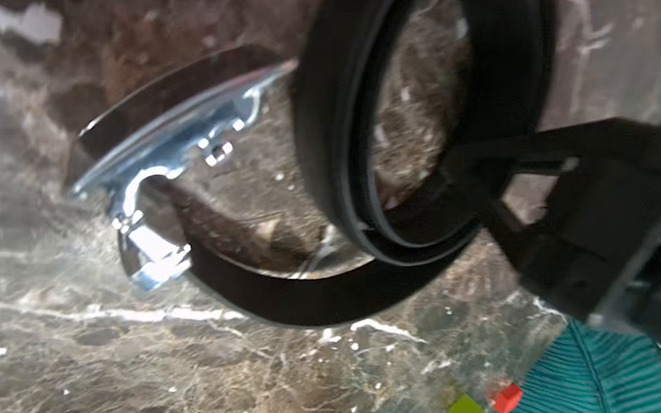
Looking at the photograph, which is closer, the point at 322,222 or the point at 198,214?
the point at 198,214

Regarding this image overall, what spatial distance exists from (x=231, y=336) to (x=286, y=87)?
0.376 ft

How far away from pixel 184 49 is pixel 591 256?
14.1 cm

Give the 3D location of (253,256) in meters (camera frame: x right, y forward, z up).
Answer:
(-0.037, 0.168, -0.022)

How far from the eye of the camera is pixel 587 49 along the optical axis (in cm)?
24.6

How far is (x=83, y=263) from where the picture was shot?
12.6 cm

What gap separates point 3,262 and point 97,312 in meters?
0.036

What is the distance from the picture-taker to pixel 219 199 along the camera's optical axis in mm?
147

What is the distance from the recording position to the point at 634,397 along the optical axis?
0.501 meters

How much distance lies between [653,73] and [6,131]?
0.409 meters

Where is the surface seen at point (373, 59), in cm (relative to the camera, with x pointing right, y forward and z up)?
(1.3, 12.2, 4.4)

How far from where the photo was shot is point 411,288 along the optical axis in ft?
0.633

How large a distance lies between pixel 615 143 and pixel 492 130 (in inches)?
2.57

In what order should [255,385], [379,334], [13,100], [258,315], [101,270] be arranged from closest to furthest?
[13,100]
[101,270]
[258,315]
[255,385]
[379,334]

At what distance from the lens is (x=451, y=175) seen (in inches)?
7.65

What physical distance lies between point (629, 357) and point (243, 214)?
61.5cm

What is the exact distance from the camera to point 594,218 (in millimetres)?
118

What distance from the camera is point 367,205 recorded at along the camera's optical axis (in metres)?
0.142

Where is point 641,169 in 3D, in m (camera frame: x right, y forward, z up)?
(0.091, 0.115, 0.010)

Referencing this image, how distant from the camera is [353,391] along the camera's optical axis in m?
0.267

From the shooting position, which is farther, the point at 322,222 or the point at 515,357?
the point at 515,357

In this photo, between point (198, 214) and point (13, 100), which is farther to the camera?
point (198, 214)

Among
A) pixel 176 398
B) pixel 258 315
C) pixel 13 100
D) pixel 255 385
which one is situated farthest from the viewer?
pixel 255 385
